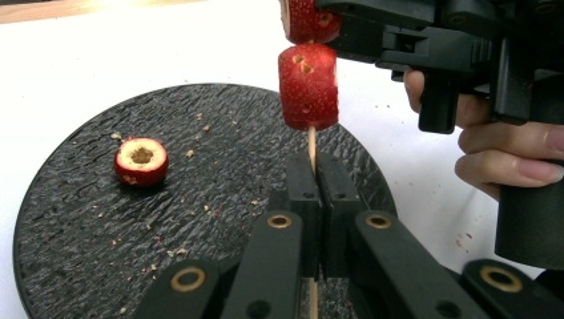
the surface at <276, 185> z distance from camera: 0.20 m.
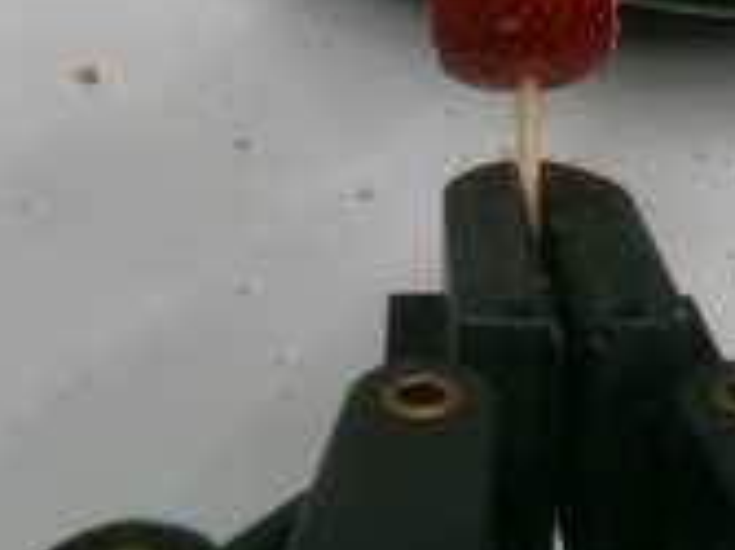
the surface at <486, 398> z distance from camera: 0.07 m.
